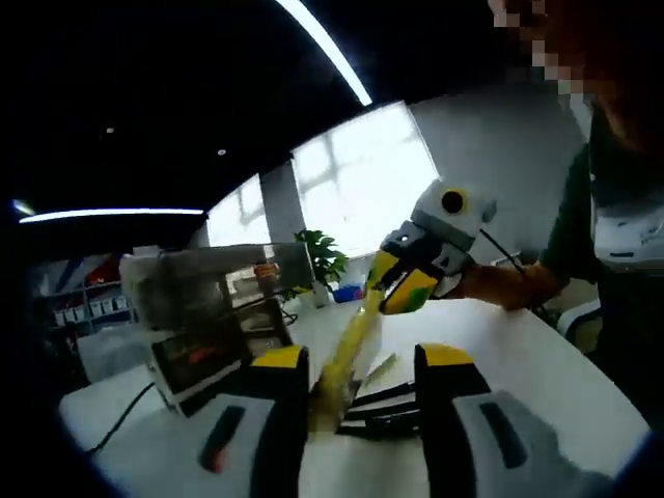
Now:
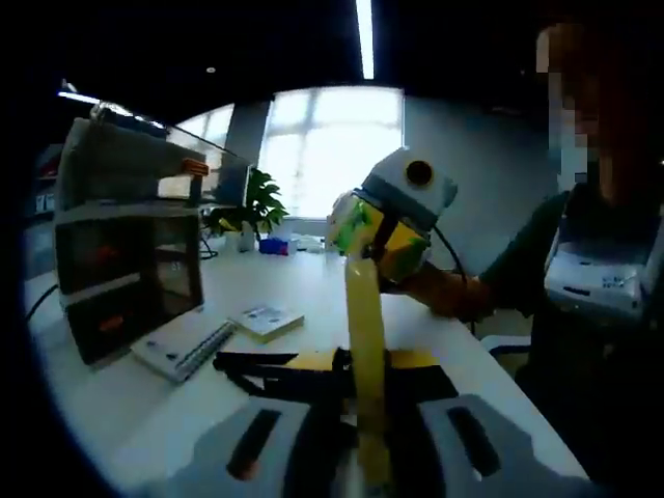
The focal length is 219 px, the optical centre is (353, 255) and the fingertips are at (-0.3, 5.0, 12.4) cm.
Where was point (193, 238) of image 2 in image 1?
[277, 315]
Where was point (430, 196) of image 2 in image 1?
[466, 219]
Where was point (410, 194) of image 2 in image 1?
[449, 222]
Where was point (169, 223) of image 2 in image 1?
[252, 311]
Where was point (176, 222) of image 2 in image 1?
[258, 309]
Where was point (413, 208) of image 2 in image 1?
[453, 233]
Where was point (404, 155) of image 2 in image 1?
[437, 186]
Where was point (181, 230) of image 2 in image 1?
[265, 313]
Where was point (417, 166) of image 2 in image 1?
[450, 196]
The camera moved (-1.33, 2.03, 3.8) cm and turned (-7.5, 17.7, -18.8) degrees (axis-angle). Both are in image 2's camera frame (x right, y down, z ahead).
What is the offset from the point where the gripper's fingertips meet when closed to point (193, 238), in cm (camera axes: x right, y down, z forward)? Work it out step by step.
Match in image 1: (277, 315)
Lens distortion: too large to triangulate
Estimated depth ≈ 24.6 cm
Right of the camera ≈ -22.5 cm
Down from the camera ≈ -2.4 cm
From the fingertips = (right, down, depth) − fingertips = (-22.5, -2.4, 24.6) − (-0.3, 5.0, 12.4) = (-22.2, -7.4, 12.2) cm
Between the fingers? no
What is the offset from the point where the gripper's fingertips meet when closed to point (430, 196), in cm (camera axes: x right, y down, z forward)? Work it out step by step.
Match in image 1: (466, 219)
Lens distortion: too large to triangulate
Estimated depth ≈ 18.6 cm
Right of the camera ≈ 6.9 cm
Down from the camera ≈ -5.3 cm
From the fingertips = (right, down, depth) − fingertips = (6.9, -5.3, 18.6) − (-0.3, 5.0, 12.4) = (7.2, -10.3, 6.2) cm
Between the fingers? no
